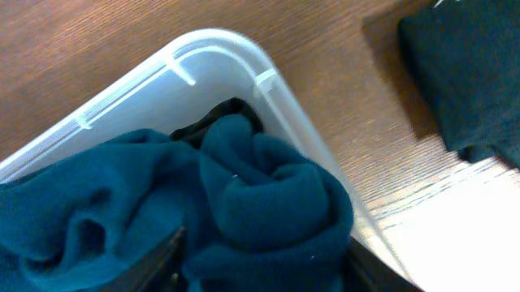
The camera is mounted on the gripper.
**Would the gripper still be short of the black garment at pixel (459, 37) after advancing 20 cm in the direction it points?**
nope

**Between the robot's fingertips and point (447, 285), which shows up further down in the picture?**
point (447, 285)

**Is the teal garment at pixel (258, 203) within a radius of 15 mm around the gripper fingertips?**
nope

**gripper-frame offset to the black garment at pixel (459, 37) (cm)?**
15 to the right; 6 up; 14 forward

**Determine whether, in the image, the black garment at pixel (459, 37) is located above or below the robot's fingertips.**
above

